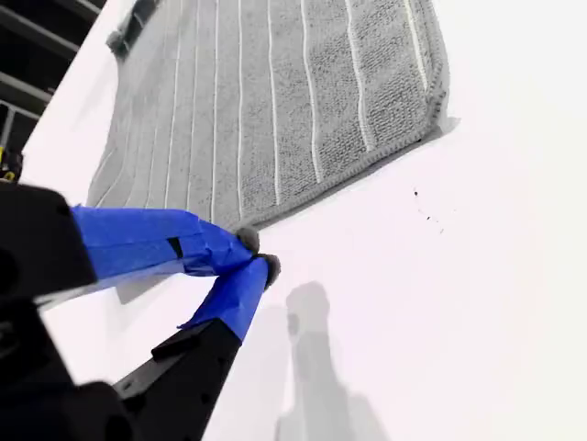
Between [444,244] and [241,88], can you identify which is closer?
[444,244]

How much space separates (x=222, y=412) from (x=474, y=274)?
0.397ft

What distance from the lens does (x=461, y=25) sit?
0.489ft

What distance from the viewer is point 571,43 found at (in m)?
0.122

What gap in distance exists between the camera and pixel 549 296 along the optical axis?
109 millimetres

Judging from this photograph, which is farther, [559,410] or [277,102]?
[277,102]

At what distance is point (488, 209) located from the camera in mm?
125

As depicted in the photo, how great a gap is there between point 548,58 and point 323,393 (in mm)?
131

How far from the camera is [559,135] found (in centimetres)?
11.7

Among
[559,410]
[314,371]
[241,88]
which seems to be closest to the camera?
[559,410]

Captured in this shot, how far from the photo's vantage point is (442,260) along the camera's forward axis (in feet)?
0.431

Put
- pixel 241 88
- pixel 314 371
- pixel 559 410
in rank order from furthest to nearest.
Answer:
pixel 241 88, pixel 314 371, pixel 559 410

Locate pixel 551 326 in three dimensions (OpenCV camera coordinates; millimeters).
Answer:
(66, 28, 107)

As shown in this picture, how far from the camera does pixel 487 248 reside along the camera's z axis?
123 millimetres

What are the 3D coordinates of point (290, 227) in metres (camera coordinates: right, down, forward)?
(-0.002, 0.003, 0.180)

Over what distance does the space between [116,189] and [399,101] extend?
9.63 inches

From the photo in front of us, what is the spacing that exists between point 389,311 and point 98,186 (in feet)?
0.984

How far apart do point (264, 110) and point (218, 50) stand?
84 mm

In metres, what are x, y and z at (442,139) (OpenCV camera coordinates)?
(0.050, -0.028, 0.143)

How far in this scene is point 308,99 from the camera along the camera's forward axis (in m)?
0.191

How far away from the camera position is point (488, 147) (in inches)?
5.10

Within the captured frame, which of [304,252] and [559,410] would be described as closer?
[559,410]

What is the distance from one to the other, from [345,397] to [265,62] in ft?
0.557
